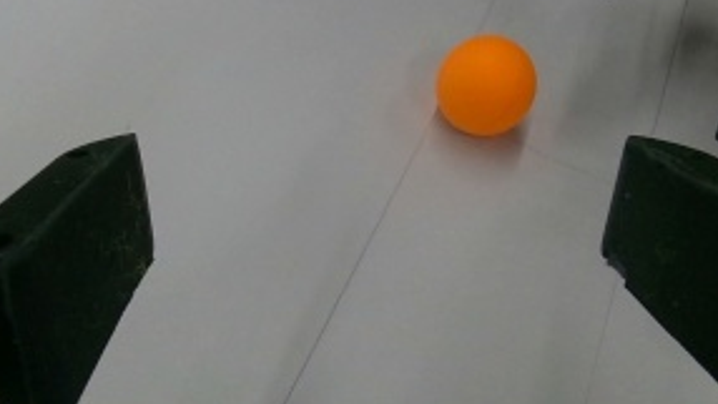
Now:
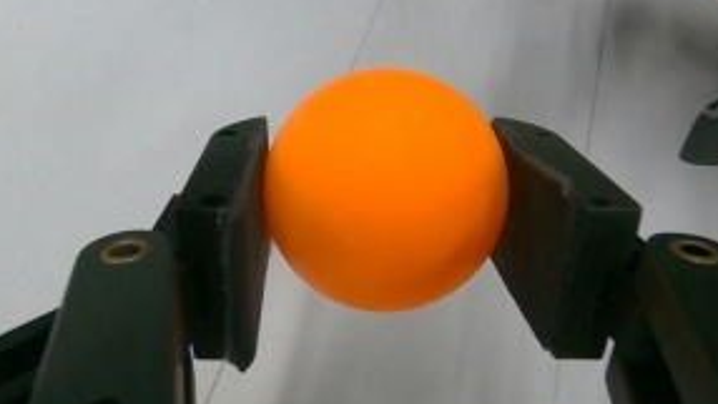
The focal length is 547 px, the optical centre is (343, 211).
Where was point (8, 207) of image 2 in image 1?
[222, 130]
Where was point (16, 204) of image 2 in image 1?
[227, 129]
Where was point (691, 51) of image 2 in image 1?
out of view
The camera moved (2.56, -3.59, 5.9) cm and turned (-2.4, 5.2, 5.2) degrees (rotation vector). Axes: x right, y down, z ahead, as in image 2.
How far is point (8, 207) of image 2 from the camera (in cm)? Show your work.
Match in image 1: (222, 130)
Lens distortion: small
Without the rotation = (222, 130) rotated by (2.4, -5.2, -5.2) degrees = (160, 118)
Disparity in x = 160 - 8 = 152 px
Pixels from centre = 160 - 343 = -183 px
Depth = (focal length × move right - pixels from centre × move ahead) / disparity = (547 × 2.56 - (-183) × 5.9) / 152 = (1400.32 - (-1079.7)) / 152 = 2480.02 / 152 = 16.3 cm
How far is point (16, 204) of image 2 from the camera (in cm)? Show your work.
Match in image 1: (227, 129)
Lens distortion: small
Without the rotation = (227, 129) rotated by (2.4, -5.2, -5.2) degrees = (165, 117)
Disparity in x = 165 - 16 = 149 px
Pixels from centre = 165 - 343 = -178 px
Depth = (focal length × move right - pixels from centre × move ahead) / disparity = (547 × 2.56 - (-178) × 5.9) / 149 = (1400.32 - (-1050.2)) / 149 = 2450.52 / 149 = 16.4 cm
